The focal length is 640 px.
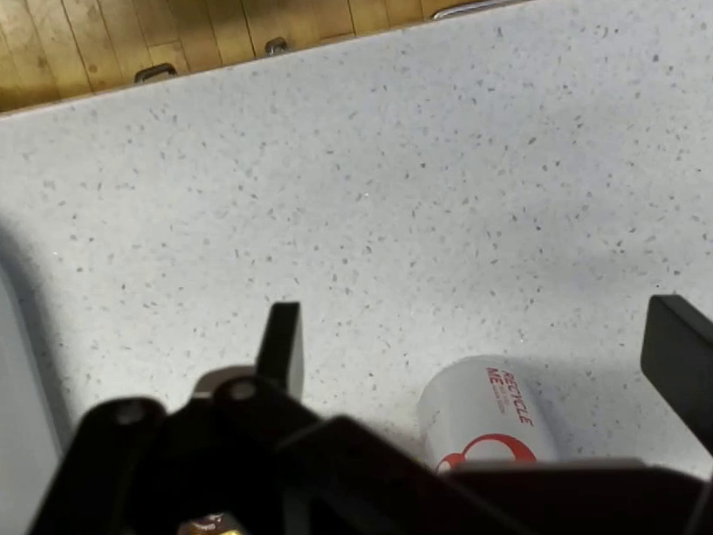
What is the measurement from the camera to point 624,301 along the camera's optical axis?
0.298 m

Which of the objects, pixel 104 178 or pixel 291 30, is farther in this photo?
pixel 291 30

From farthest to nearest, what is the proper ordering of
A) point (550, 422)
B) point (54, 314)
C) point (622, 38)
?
point (550, 422), point (54, 314), point (622, 38)

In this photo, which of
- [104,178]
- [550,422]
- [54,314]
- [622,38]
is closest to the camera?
[622,38]

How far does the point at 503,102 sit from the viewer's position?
0.263 m

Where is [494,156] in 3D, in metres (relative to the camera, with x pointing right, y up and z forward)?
(0.059, 0.048, 0.272)

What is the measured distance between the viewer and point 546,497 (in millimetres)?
88

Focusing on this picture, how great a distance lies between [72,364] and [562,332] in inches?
9.30

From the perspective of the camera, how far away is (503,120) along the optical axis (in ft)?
0.873

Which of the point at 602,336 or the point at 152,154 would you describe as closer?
the point at 152,154

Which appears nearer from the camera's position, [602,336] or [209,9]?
[602,336]

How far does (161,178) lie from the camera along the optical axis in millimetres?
275

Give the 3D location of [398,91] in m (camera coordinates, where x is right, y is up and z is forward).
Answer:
(0.017, 0.073, 0.261)

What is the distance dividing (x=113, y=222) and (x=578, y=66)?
209 mm

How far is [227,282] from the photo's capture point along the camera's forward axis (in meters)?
0.294

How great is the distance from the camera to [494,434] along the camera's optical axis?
0.821 feet

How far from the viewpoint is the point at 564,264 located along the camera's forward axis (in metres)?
0.291

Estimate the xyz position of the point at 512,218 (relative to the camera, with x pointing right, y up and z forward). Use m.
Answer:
(0.069, 0.022, 0.283)

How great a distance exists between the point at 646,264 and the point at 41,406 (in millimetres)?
286

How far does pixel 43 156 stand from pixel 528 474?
251 millimetres

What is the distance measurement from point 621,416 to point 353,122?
0.654 ft

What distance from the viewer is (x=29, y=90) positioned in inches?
42.39

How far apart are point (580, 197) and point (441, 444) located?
0.122 m
